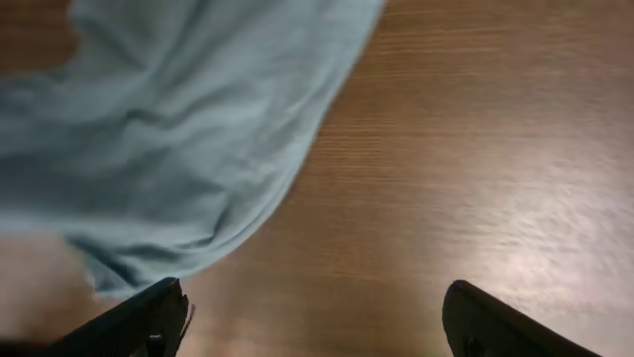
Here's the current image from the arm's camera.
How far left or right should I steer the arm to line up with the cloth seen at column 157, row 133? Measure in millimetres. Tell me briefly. That's 110 mm to the left.
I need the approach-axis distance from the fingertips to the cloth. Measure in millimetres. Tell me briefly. I'd say 143 mm.
